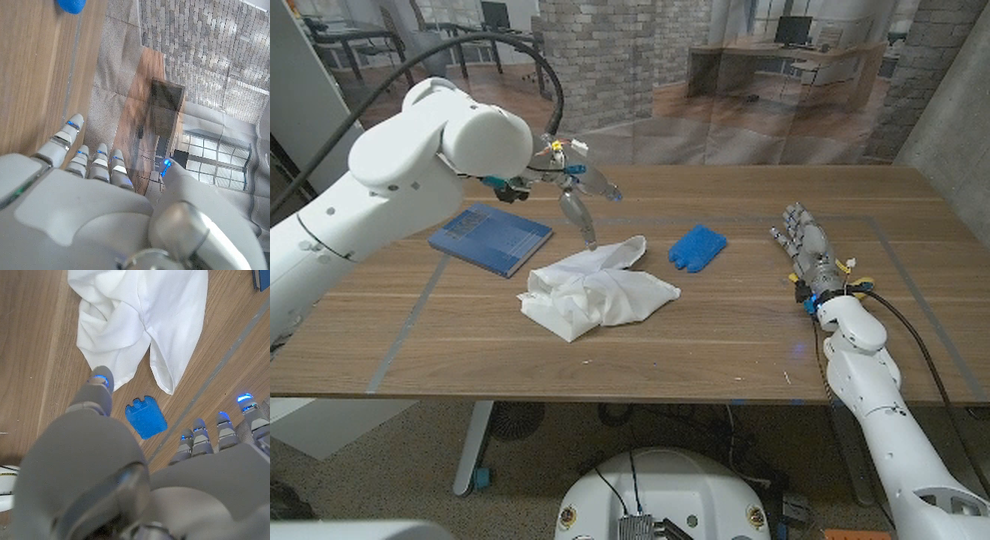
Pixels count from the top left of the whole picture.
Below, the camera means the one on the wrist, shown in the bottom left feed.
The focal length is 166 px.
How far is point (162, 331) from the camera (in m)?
0.279
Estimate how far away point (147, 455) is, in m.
0.610
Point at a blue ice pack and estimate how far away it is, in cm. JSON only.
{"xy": [146, 417], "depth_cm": 44.3}
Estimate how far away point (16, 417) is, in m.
0.369
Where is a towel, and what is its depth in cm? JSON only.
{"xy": [140, 316], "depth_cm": 22.5}
